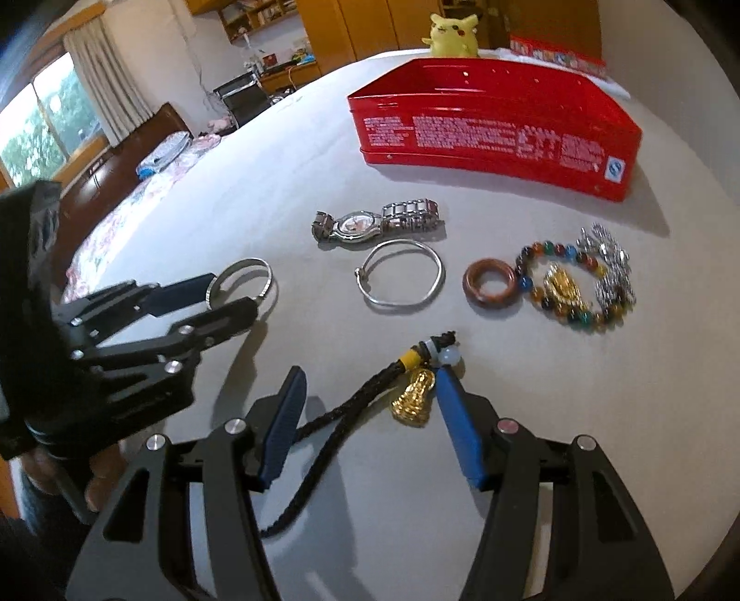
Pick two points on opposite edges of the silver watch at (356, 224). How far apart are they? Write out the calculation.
Real span: about 8.3 cm
Edges: (311, 230), (438, 214)
Apparent span = sqrt((438 - 311)^2 + (230 - 214)^2) = 128 px
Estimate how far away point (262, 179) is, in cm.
27.8
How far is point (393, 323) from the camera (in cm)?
14.3
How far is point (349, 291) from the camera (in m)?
0.161
